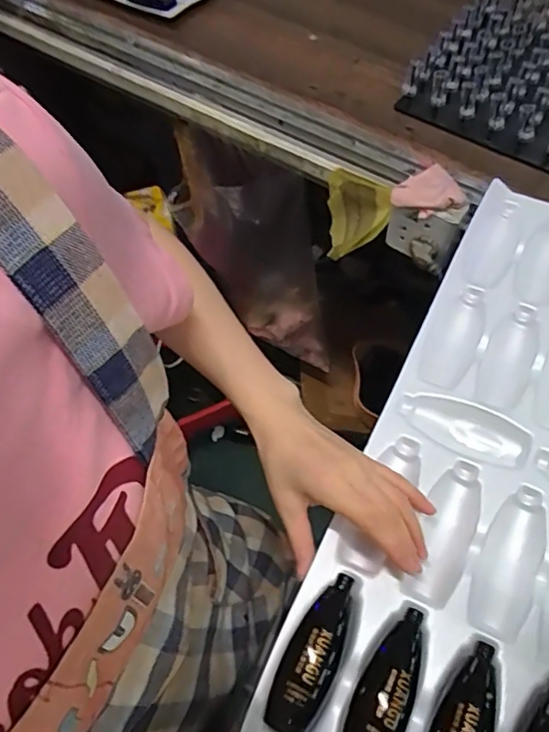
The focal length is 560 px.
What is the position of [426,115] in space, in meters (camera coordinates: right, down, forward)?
(0.205, -0.335, 0.737)

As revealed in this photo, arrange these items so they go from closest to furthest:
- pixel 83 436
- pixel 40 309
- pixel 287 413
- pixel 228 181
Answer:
pixel 40 309, pixel 83 436, pixel 287 413, pixel 228 181

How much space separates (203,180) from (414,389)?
63.1 centimetres

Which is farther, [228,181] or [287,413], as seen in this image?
[228,181]

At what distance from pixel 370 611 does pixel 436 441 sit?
14.2cm

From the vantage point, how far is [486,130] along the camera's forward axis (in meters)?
0.698

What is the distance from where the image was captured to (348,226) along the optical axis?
80.0 cm

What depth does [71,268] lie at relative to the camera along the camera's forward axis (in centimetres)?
23.1

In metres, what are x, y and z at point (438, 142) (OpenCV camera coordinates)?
(0.223, -0.301, 0.740)

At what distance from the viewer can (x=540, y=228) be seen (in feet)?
1.777

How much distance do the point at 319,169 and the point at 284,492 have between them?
1.677 ft

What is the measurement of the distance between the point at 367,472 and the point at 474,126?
0.528 meters

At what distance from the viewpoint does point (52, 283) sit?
0.226m

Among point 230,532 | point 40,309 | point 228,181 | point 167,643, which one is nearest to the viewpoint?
point 40,309

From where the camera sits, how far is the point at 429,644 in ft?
1.209

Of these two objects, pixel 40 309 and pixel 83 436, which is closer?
pixel 40 309

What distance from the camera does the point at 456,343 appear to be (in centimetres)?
48.9

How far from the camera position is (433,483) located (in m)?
0.433

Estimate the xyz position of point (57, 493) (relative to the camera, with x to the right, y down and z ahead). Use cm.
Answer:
(-8.8, 5.3, 23.9)

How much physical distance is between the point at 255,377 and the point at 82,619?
21.7 centimetres

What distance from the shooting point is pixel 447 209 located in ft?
2.108

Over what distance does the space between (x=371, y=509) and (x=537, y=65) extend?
684 millimetres
